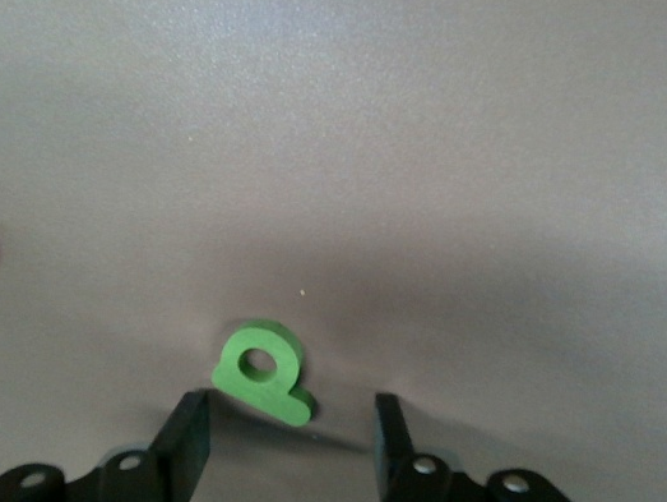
Range to pixel column 410, row 355? In inches, please. 6.0
If I'm looking through this camera, how far away is pixel column 248, row 27? In inches, please. 5.4
how far between pixel column 241, row 273 and pixel column 314, row 15
In inches, please. 3.0
Where along the depth axis is pixel column 241, row 273, counting from the camera? In inches, please. 5.9
What's the distance to pixel column 160, row 100 from the camera position? In inches, please. 5.6
